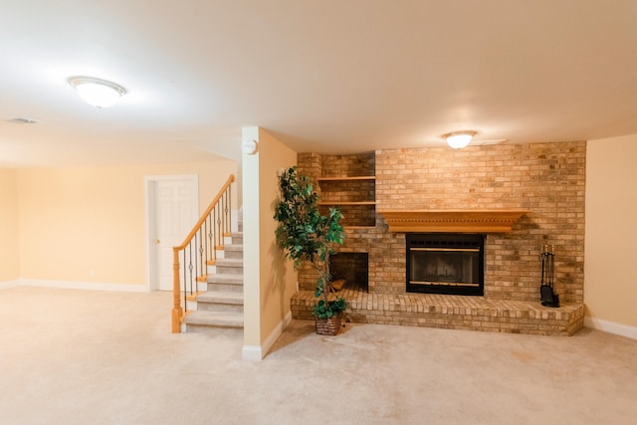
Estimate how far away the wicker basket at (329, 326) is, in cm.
343.8
